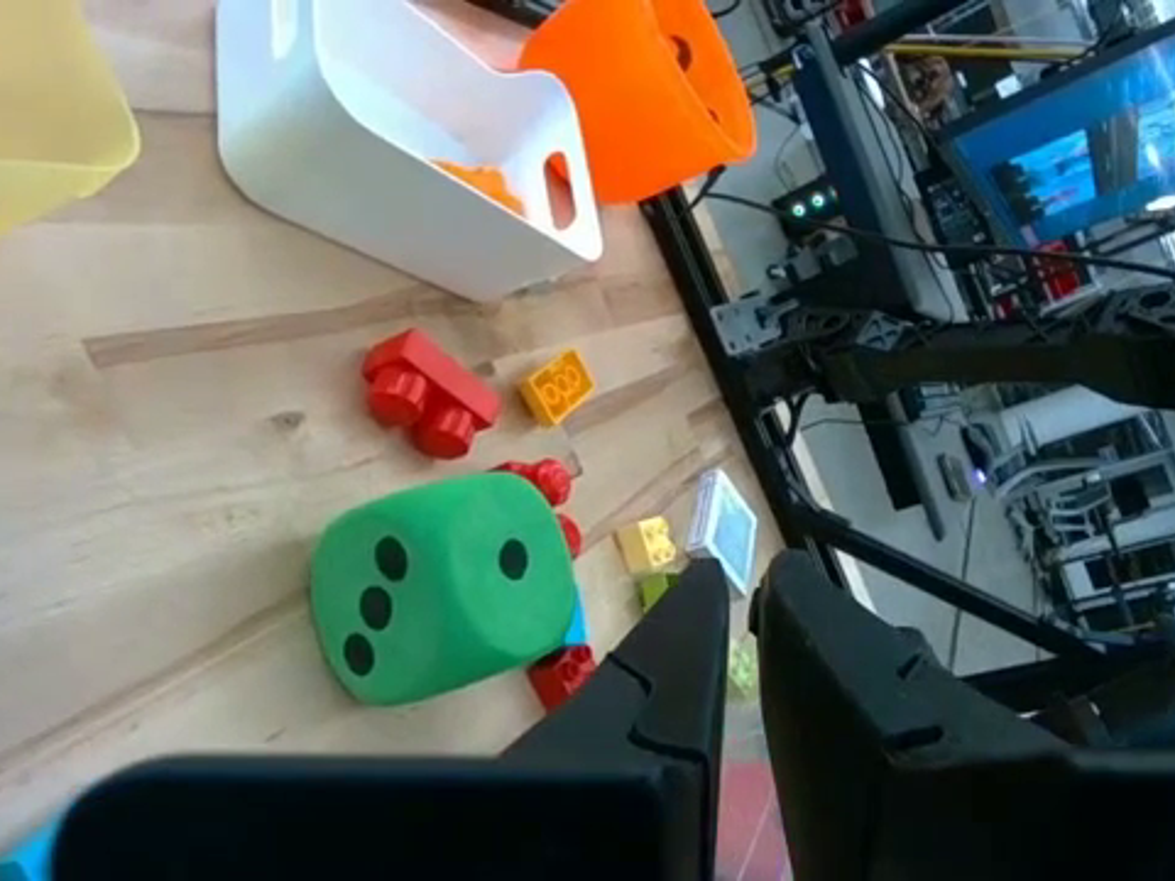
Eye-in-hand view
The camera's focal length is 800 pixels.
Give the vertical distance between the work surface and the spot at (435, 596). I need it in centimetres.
7.0
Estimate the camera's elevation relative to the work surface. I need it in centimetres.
28.9
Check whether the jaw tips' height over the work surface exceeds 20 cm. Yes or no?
yes
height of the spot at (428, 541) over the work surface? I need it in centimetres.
7.2
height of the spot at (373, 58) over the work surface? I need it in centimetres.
2.4
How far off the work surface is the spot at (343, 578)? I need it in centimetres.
2.7
